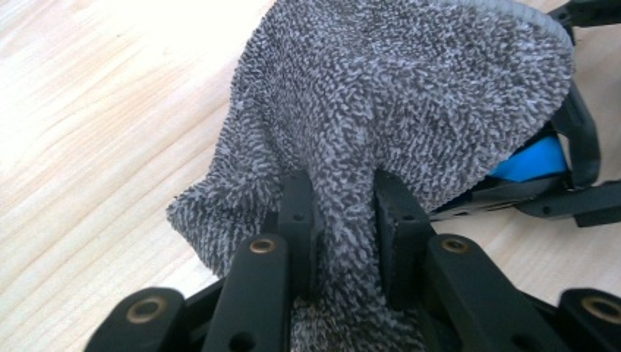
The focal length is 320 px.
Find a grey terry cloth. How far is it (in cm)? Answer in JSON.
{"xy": [407, 87], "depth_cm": 9.3}
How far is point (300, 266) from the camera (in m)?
0.074
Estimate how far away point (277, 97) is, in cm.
11.3
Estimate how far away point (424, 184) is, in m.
0.098
